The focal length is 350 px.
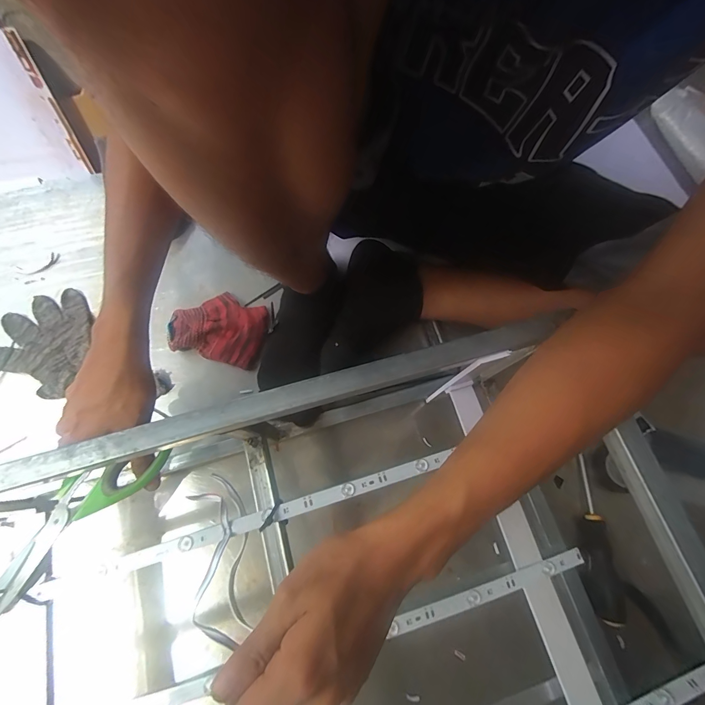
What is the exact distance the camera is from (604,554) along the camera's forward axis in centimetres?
40.5

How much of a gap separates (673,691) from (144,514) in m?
0.546

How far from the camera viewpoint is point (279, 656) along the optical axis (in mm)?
184

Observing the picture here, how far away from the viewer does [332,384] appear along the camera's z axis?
0.280 meters

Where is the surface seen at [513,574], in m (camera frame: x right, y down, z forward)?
(0.147, 0.203, 0.321)

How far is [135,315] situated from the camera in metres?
0.293

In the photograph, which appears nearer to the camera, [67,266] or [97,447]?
[97,447]

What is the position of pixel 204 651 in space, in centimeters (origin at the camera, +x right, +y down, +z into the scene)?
(-15.9, 32.2, 37.7)

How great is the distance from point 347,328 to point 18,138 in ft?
4.125

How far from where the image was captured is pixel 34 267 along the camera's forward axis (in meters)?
0.516

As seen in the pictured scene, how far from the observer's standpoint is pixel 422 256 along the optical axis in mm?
477

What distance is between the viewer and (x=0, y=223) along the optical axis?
540mm

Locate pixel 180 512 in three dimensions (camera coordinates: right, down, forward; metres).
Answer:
(-0.210, 0.195, 0.428)

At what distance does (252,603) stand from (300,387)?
0.281 meters

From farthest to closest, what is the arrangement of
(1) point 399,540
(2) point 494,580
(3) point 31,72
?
(3) point 31,72, (2) point 494,580, (1) point 399,540

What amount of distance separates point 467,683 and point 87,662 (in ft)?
1.370

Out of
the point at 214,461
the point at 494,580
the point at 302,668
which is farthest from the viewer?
the point at 214,461

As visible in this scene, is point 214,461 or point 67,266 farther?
point 67,266

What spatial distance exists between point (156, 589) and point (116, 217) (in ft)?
1.298

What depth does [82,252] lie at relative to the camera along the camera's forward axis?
0.536 meters

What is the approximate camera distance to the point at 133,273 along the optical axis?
0.946 feet

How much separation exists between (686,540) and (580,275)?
0.876ft

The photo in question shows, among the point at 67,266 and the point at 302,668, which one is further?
the point at 67,266
